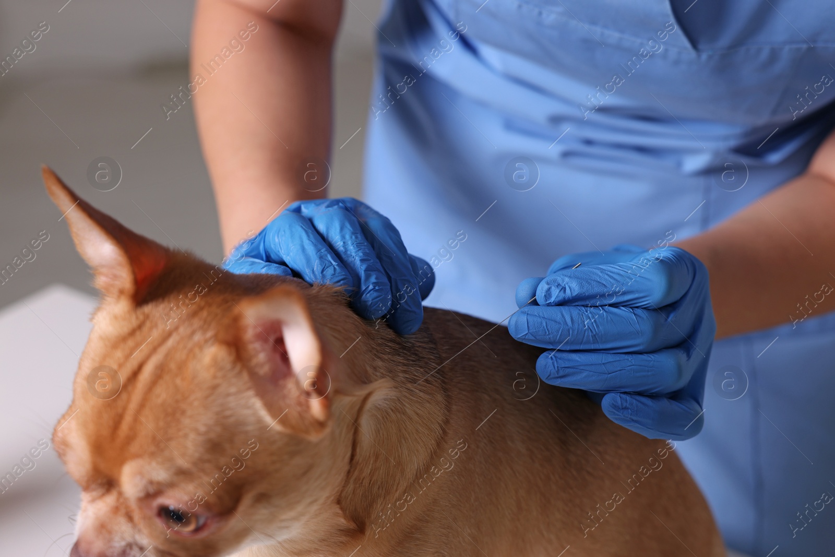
Prompt: will need to grip the blue latex glove near (625, 334), how wide is it
Response: The real-world width of the blue latex glove near (625, 334) is close to 9.5 cm.

